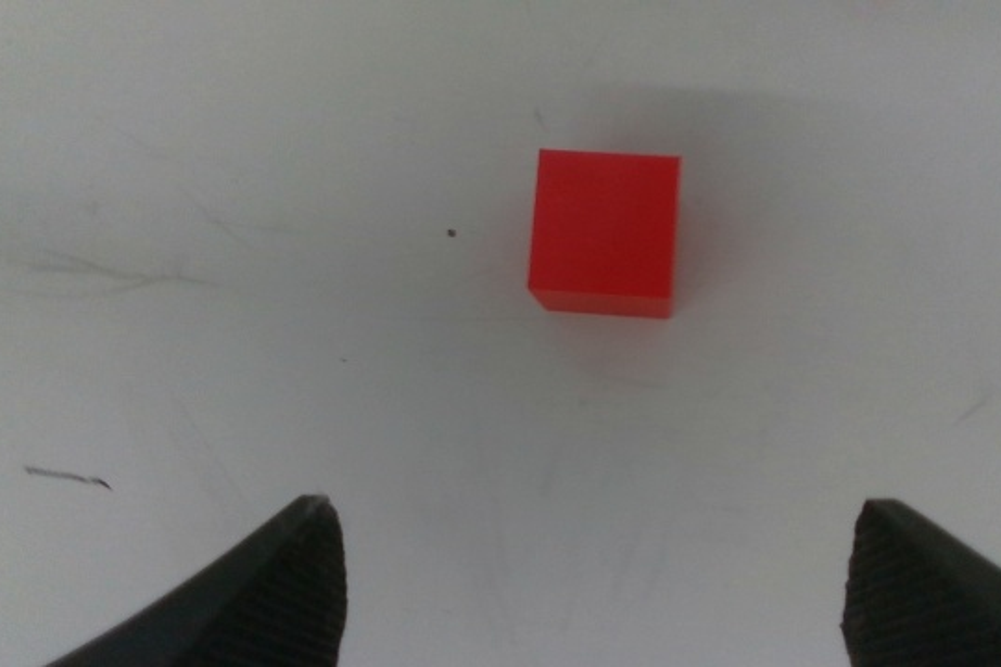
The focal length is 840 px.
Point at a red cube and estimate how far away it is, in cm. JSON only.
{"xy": [603, 234], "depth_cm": 27.7}
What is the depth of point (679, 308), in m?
0.319
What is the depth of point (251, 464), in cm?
33.0
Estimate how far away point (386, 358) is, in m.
0.330
